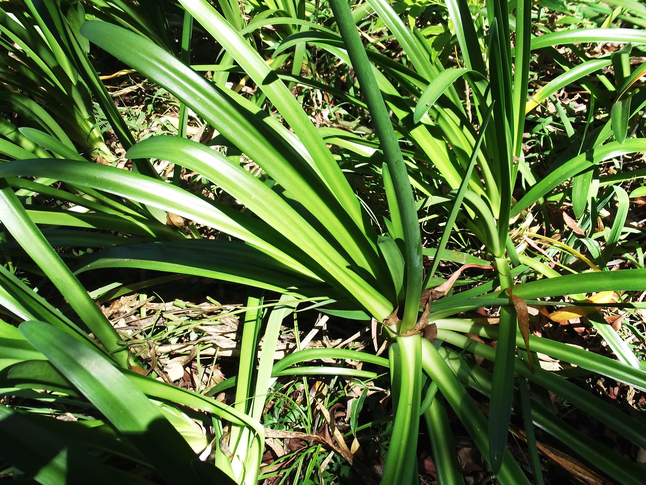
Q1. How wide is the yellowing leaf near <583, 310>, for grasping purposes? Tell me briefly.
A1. Measured across, the yellowing leaf near <583, 310> comes to 17 mm.

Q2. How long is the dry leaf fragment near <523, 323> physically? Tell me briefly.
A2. The maximum extent of the dry leaf fragment near <523, 323> is roughly 88 mm.

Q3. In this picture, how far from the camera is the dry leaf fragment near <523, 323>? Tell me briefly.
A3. The range from the camera to the dry leaf fragment near <523, 323> is 491 mm.

